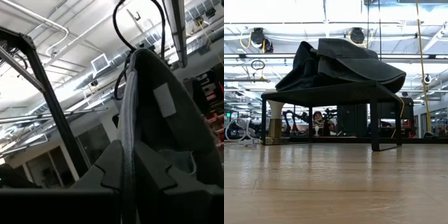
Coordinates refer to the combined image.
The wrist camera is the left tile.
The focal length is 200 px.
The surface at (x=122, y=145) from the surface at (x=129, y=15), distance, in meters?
3.64 m
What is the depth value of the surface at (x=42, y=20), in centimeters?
249 cm
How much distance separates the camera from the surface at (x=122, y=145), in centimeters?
10 cm
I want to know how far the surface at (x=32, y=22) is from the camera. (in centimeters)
254 cm
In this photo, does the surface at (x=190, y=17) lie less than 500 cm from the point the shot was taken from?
yes
